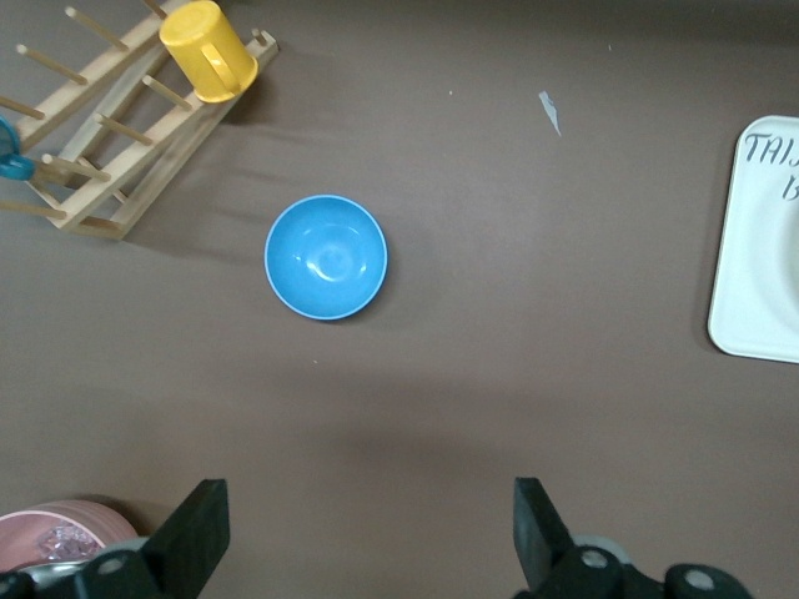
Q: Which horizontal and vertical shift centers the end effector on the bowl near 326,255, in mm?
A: 79 mm left, 85 mm up
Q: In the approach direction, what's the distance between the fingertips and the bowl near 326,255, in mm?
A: Around 402 mm
